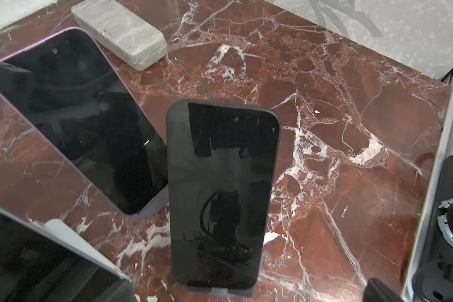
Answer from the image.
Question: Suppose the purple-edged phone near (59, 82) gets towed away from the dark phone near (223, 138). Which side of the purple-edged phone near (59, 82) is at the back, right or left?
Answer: right

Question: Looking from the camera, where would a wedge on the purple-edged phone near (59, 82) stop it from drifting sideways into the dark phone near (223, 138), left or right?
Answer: right

